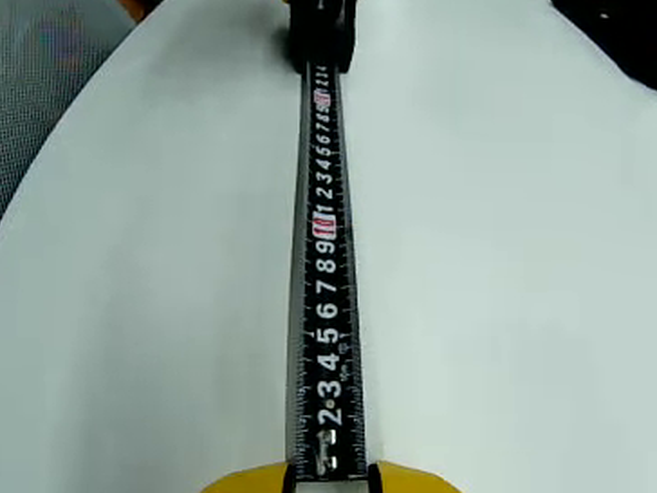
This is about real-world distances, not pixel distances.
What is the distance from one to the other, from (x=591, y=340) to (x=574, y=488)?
0.071m

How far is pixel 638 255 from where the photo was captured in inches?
6.95

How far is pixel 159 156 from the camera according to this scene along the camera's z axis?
0.655 feet

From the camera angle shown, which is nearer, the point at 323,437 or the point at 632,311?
the point at 323,437

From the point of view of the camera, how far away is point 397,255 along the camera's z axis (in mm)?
169

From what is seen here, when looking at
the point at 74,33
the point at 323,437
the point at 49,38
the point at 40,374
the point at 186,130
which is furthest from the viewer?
the point at 74,33

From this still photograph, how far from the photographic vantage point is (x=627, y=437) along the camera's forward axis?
0.406 feet

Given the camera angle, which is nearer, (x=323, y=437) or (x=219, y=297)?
(x=323, y=437)

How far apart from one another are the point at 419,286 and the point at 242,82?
0.177 metres

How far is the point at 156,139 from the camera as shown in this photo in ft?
0.678

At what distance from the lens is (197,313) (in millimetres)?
152

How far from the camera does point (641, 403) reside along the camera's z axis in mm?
132

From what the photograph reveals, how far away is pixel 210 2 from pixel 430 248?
1.113 feet

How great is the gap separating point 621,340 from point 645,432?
0.051 meters

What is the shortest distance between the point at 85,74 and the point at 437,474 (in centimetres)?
42.8

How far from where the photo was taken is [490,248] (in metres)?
0.173

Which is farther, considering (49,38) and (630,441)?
(49,38)

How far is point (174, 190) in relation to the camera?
0.186m

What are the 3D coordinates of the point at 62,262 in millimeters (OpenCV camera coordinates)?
(-137, 6, 162)

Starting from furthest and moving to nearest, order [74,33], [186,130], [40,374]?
[74,33]
[186,130]
[40,374]

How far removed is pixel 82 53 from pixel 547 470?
485 millimetres

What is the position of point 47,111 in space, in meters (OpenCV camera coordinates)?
(-0.258, -0.130, 0.267)

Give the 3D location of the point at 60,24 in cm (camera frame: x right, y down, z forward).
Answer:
(-26.6, -22.8, 26.3)
